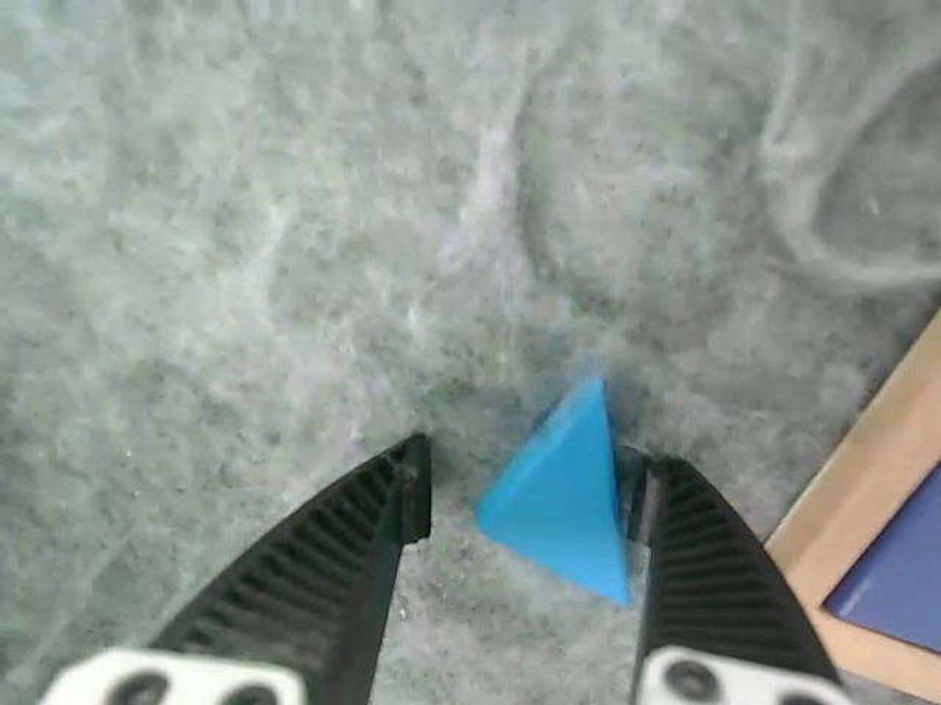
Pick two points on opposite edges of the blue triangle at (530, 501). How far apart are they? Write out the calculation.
Physical size ≈ 2.6 cm
Endpoints: (476, 509), (619, 489)
Size in pixels = √((619 − 476)² + (509 − 489)²) = 144 px
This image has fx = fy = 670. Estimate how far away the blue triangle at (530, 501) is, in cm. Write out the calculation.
Distance from the camera = focal length × physical size / size in pixels = 670 × 2.6 / 144 = 12.1 cm
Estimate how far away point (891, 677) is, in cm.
12.6
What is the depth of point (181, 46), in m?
0.099
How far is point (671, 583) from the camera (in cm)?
9.0
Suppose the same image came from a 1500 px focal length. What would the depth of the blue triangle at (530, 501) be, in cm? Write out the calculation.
Distance from the camera = focal length × physical size / size in pixels = 1500 × 2.6 / 144 = 27.1 cm
